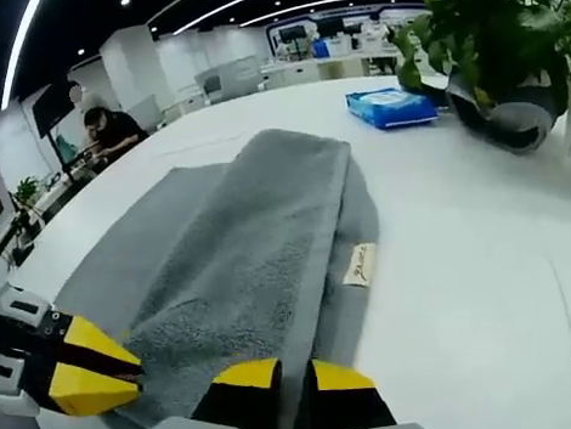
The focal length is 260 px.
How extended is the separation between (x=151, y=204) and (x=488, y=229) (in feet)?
1.321

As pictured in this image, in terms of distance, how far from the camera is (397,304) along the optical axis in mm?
135

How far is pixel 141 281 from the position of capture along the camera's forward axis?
0.677 feet

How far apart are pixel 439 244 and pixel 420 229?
0.070 ft

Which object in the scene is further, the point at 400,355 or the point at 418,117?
the point at 418,117

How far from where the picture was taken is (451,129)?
0.322 m

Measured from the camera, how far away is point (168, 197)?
1.133ft

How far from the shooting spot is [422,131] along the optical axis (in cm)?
33.0

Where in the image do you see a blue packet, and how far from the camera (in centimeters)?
[391,107], 34.6 centimeters

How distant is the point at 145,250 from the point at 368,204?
23.1cm

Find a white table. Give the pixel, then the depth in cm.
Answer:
(498, 257), 13.4 cm

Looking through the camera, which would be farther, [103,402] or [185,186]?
[185,186]

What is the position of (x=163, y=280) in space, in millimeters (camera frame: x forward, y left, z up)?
(180, 96, -49)

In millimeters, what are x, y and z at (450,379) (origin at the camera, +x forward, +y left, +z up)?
(88, -82, -79)

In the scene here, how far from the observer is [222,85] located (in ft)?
7.615

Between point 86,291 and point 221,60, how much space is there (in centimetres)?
649.3

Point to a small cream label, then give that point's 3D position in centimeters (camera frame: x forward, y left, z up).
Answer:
(357,265), at (16.7, -4.9, -3.4)

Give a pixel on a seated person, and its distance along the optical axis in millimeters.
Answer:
(109, 130), 1779 millimeters

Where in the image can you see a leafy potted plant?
(503, 26)

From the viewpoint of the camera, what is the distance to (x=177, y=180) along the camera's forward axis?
38.6 cm

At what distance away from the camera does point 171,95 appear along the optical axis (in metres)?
3.791

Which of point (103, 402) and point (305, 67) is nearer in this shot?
point (103, 402)
